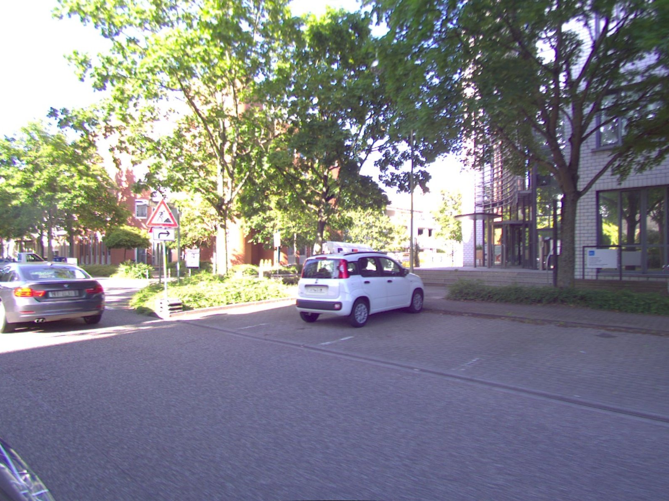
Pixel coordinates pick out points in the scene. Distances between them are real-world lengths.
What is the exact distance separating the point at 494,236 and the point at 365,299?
46.1 feet

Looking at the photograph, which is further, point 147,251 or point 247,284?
point 147,251

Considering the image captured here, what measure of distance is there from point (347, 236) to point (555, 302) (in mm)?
37988

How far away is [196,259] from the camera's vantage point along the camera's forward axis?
116ft

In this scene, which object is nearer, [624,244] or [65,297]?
[65,297]

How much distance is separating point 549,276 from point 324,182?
10.8 meters

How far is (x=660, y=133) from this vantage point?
10.5 m

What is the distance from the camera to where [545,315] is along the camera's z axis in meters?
8.99

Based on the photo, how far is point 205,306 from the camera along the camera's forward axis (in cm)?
1173

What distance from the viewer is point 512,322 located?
8.74 m

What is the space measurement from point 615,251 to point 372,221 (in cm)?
3598

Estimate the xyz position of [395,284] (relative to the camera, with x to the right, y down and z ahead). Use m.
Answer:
(1.39, 0.76, 9.51)

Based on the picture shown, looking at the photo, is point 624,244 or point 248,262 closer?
point 624,244

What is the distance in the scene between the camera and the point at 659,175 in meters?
13.7

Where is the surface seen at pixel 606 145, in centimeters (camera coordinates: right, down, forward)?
(978, -369, 1497)

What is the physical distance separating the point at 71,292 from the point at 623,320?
423 inches

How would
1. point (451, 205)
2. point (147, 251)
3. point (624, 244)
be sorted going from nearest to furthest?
point (624, 244), point (451, 205), point (147, 251)

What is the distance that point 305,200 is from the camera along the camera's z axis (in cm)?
1763

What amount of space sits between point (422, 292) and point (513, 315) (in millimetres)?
2203

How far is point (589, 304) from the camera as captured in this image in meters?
9.84

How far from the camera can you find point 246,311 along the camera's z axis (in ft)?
37.3

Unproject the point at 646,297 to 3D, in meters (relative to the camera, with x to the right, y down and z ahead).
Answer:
(6.91, 1.02, 9.22)

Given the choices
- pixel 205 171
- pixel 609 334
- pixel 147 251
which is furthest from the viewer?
pixel 147 251
